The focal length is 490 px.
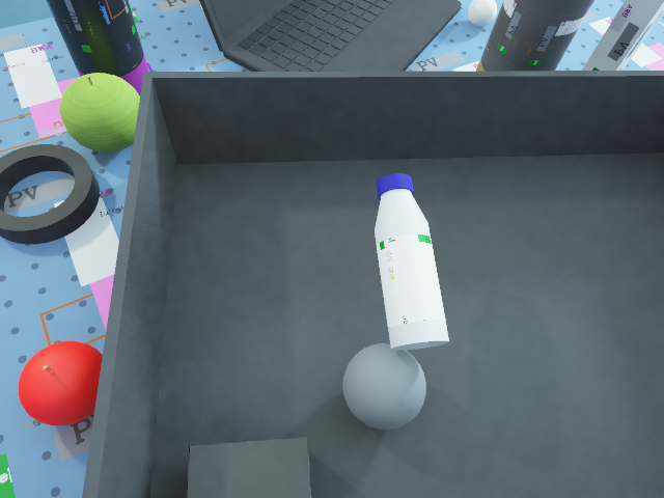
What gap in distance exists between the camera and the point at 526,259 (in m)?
0.51

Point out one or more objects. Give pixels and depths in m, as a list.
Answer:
- bottle (408, 268): 0.367 m
- ball (384, 387): 0.363 m

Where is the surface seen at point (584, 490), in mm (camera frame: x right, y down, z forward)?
(205, 196, 397)

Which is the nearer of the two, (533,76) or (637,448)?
(637,448)

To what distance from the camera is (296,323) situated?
45.2cm

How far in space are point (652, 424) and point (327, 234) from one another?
34.0cm

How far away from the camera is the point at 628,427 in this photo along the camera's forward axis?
42.5 centimetres

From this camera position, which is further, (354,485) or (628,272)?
(628,272)

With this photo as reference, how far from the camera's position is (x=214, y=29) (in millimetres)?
605

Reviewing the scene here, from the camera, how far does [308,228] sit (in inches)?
19.92

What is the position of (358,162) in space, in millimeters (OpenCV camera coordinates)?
(30, -99, 557)

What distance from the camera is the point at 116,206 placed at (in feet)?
1.66

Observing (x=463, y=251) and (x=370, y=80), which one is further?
(x=463, y=251)

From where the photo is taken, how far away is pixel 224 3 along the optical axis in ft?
1.98

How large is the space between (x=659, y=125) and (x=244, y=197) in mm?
476

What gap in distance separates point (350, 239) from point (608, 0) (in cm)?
62.8

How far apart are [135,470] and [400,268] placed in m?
0.23

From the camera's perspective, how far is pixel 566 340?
46.3 cm
